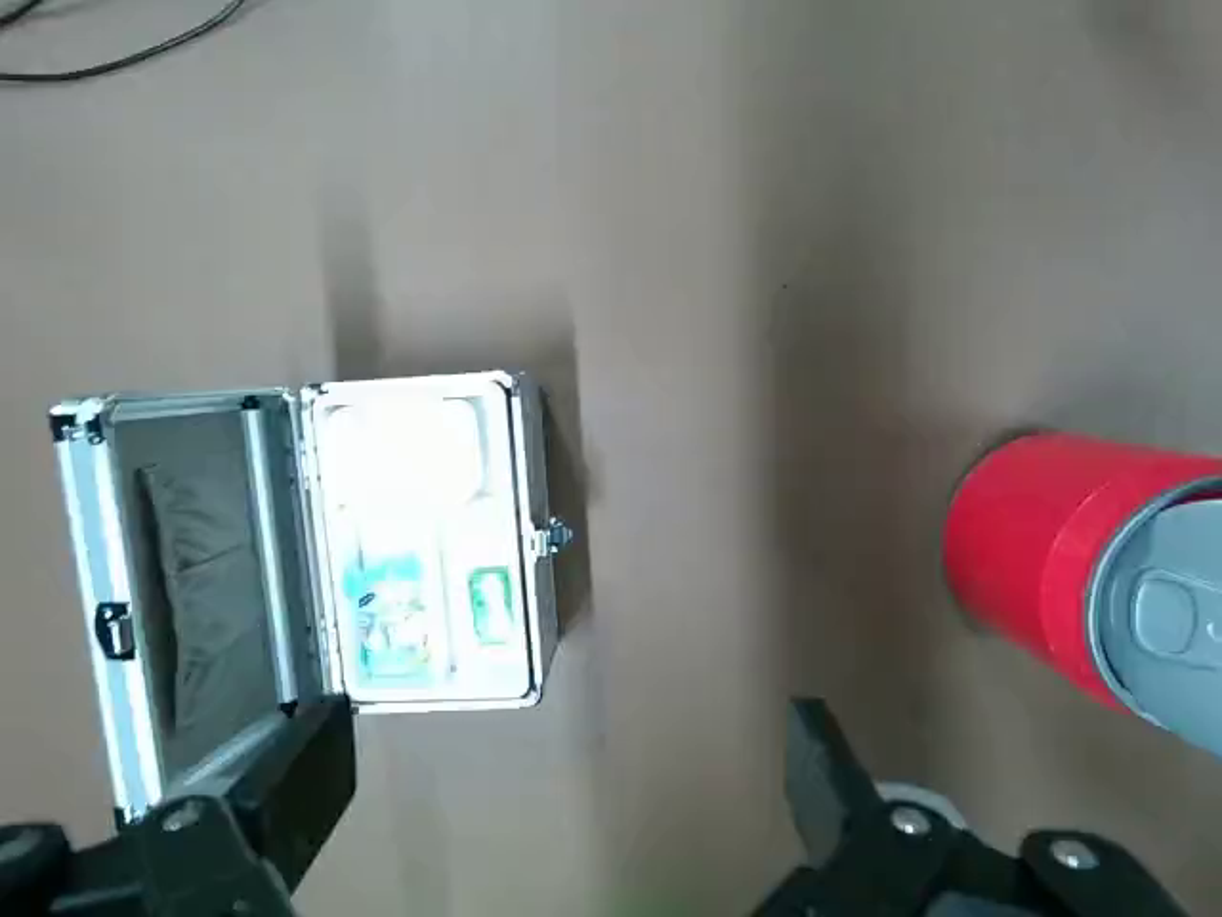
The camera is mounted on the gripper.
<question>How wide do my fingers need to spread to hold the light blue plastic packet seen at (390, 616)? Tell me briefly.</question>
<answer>Close to 2.3 in.</answer>
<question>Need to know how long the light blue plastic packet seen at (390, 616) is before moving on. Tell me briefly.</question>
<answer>around 3.8 in</answer>
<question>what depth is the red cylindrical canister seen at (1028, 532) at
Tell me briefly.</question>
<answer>Looks like 21.1 in.</answer>
